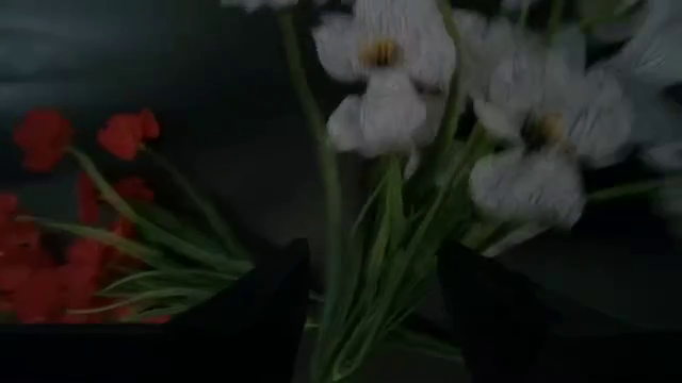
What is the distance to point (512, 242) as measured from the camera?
0.376 feet

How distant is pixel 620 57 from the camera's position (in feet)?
0.32

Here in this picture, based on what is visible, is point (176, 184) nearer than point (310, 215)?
No

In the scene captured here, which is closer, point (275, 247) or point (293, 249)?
point (293, 249)

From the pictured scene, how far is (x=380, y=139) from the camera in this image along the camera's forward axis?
100mm

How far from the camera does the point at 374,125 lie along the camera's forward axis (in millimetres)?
99

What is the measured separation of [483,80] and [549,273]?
74mm

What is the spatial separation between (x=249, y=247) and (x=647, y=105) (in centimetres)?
17.4

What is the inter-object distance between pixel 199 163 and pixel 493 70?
0.16 m

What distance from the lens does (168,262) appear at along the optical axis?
191 mm

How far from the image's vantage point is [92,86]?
0.22 meters

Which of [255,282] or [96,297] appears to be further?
[96,297]

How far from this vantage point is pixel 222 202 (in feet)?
0.63

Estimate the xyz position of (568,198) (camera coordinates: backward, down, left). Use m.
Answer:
(-0.098, 0.001, -0.064)

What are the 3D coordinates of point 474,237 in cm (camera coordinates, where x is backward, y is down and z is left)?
(-11.6, 1.5, -4.4)

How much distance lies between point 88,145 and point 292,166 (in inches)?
6.78

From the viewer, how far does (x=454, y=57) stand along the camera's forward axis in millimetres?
103

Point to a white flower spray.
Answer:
[426, 117]
